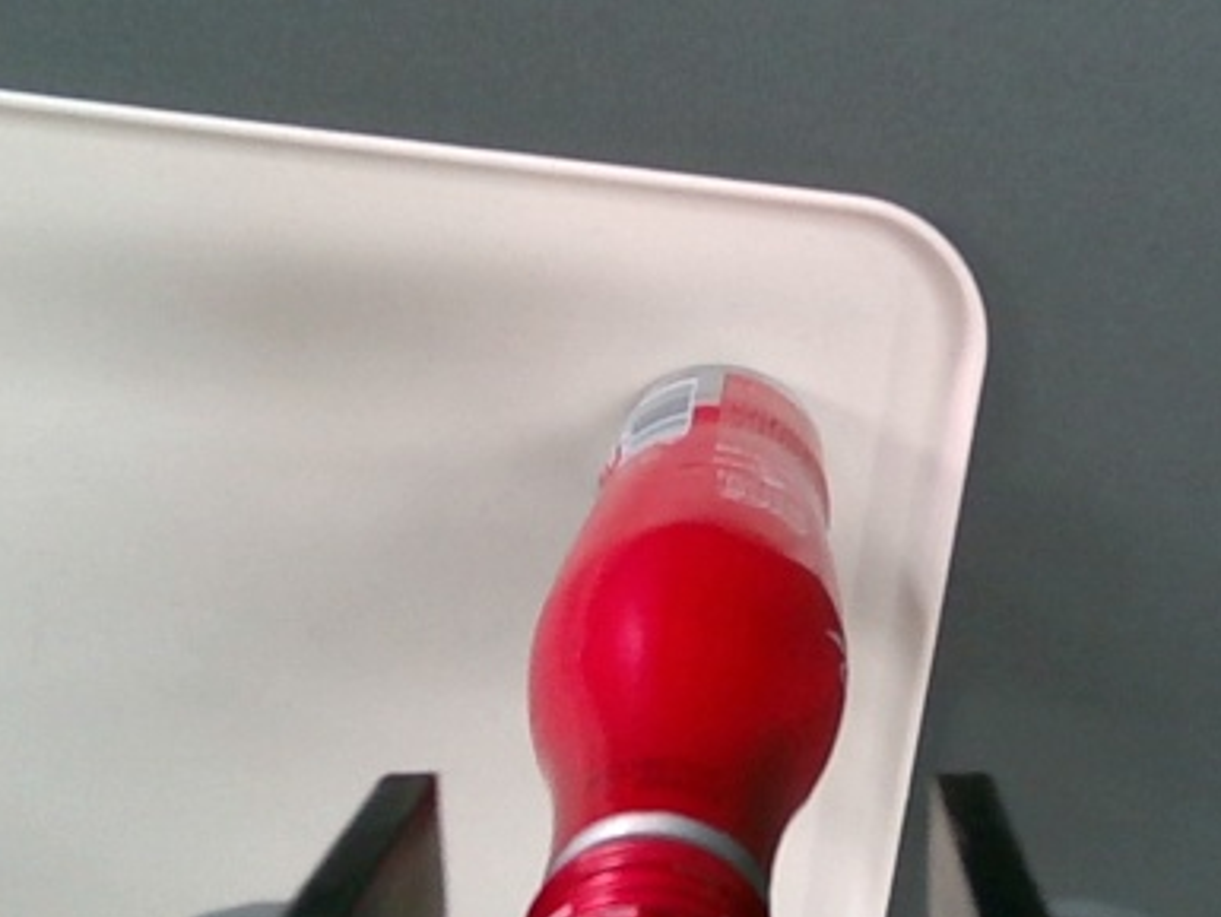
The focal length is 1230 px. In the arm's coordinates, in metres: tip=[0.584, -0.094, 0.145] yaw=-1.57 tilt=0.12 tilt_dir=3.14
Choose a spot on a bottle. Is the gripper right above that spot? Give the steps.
Bottle: pixel (686, 674)
Going straight down, the gripper lands at: (670, 824)
Gap right in the image ≈ 0.002 m
Gap up in the image ≈ 0.019 m
Image right, in the arm's axes = (cos(yaw), sin(yaw)) = (cos(-1.57), sin(-1.57)) = (0.001, -1.000)
Image up, in the arm's axes = (-sin(yaw), cos(yaw)) = (1.000, 0.001)
Move = gap right × image right + gap up × image up = 0.002 × (0.001, -1.000) + 0.019 × (1.000, 0.001) = (0.019, -0.002) m
Goal = tip + move = (0.584, -0.094) + (0.019, -0.002) = (0.603, -0.096) m
Length of the move = √(0.019² + (-0.002)²) = 0.019 m
Lined up (within 0.02 m)? 0.019 < 0.02, so yes
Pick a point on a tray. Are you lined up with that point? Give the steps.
Tray: pixel (166, 448)
Going straight down, the gripper lands at: (670, 824)
Gap right in the image ≈ -0.131 m
Gap up in the image ≈ 0.009 m
Image right, in the arm's axes = (cos(yaw), sin(yaw)) = (cos(-1.57), sin(-1.57)) = (0.001, -1.000)
Image up, in the arm's axes = (-sin(yaw), cos(yaw)) = (1.000, 0.001)
Move = gap right × image right + gap up × image up = -0.131 × (0.001, -1.000) + 0.009 × (1.000, 0.001) = (0.009, 0.131) m
Goal = tip + move = (0.584, -0.094) + (0.009, 0.131) = (0.593, 0.037) m
Length of the move = √(0.009² + 0.131²) = 0.131 m
Lined up (within 0.02 m)? 0.131 ≥ 0.02, so no
